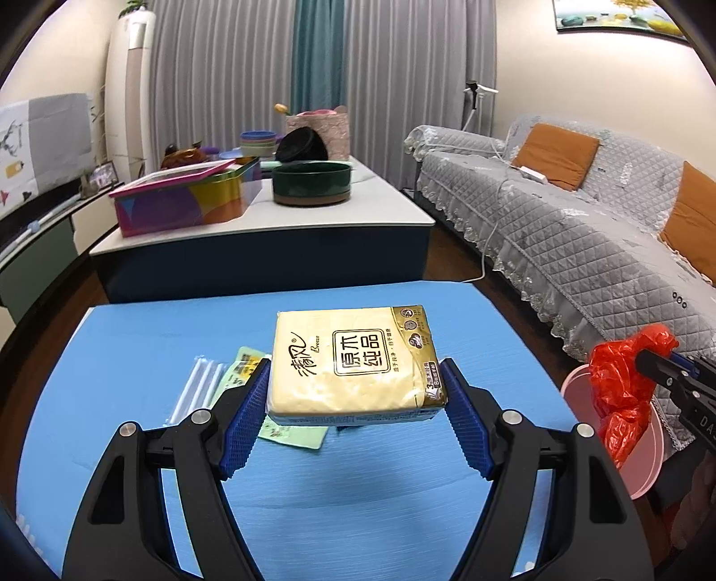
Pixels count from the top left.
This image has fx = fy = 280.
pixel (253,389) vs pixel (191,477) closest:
Pixel (191,477)
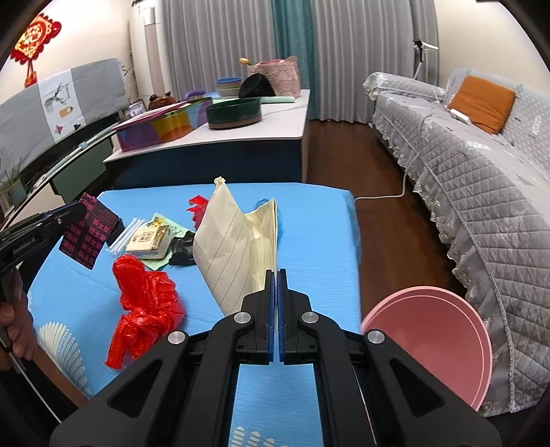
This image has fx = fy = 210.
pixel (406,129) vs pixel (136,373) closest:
Pixel (136,373)
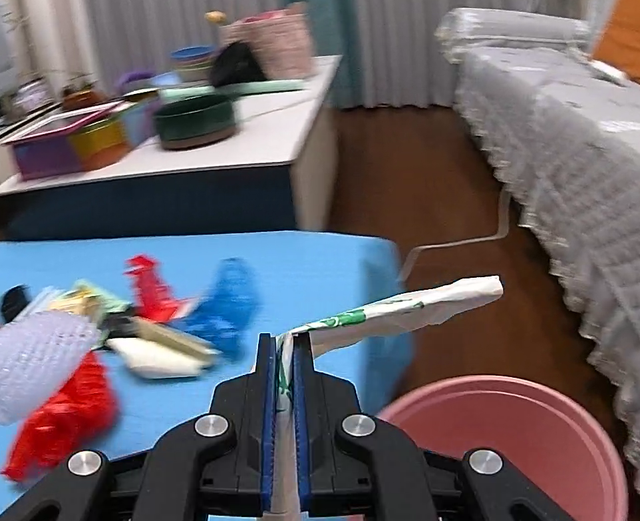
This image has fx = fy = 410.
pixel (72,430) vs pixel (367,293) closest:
Pixel (72,430)
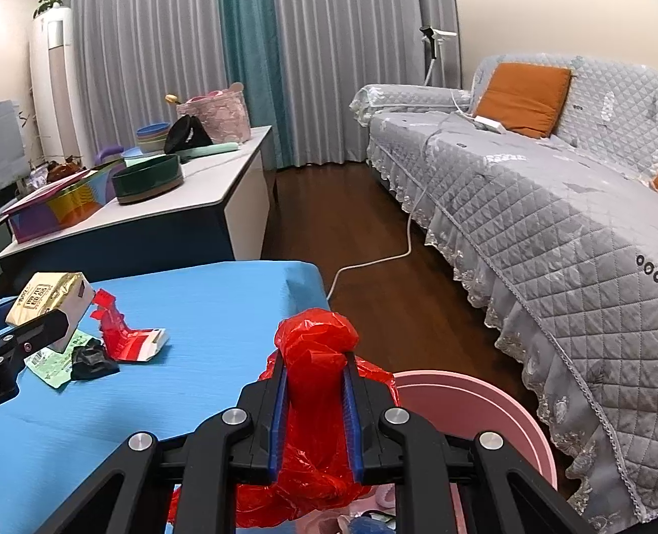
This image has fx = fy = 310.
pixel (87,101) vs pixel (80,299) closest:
Pixel (80,299)
